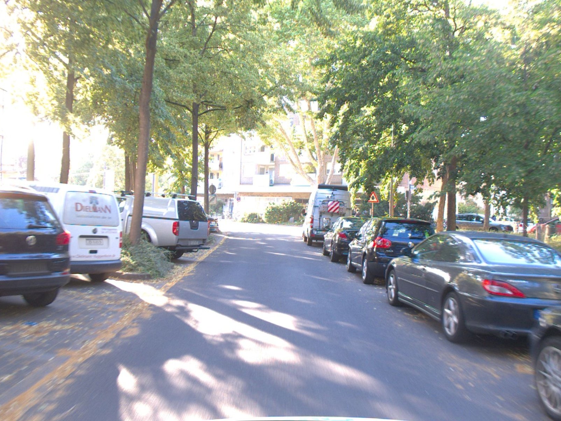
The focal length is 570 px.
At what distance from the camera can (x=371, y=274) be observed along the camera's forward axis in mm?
12449

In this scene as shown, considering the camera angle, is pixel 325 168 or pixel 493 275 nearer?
pixel 493 275

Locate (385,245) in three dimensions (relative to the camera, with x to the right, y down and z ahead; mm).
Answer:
(2244, 716, 12158)

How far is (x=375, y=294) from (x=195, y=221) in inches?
283

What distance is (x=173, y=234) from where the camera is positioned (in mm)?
15747

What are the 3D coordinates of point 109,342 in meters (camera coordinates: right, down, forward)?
(-1.95, 1.44, 6.47)

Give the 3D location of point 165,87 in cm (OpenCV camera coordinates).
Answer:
(-446, -455, 2196)

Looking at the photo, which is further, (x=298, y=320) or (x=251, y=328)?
(x=298, y=320)

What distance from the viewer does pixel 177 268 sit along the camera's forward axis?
14.6 meters

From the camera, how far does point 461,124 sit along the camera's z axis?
1312 cm

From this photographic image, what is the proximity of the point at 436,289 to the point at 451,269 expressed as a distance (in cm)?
48

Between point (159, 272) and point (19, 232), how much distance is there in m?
5.37

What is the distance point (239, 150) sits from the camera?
75.8 m

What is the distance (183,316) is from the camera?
316 inches

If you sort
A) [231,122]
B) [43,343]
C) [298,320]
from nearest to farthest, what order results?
[43,343], [298,320], [231,122]

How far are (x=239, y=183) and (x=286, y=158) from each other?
19913 mm

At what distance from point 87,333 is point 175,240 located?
893 centimetres

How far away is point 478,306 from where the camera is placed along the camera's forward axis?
650 centimetres

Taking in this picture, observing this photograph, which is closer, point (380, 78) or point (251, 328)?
point (251, 328)

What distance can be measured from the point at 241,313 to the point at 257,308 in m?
0.36

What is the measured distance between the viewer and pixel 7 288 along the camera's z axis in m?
7.03

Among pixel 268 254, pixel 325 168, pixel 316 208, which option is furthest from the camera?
pixel 325 168

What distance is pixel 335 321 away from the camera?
783 cm
